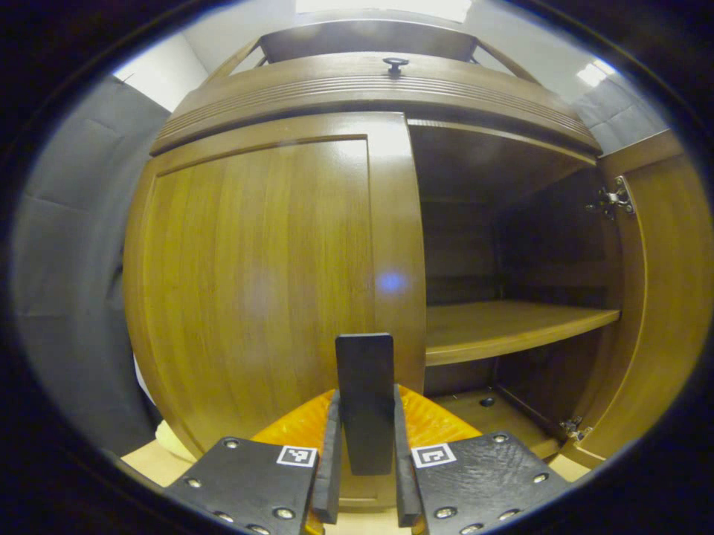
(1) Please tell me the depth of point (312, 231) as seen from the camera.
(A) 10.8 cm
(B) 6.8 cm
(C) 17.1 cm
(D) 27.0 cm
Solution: (A)
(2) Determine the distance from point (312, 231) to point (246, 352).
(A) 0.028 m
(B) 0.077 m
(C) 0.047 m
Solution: (B)
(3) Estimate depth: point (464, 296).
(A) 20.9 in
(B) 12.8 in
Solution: (B)
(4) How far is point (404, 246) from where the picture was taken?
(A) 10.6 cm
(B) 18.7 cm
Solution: (A)
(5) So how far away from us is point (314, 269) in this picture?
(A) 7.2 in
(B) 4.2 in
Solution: (B)
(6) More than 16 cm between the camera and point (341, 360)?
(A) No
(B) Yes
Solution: (A)
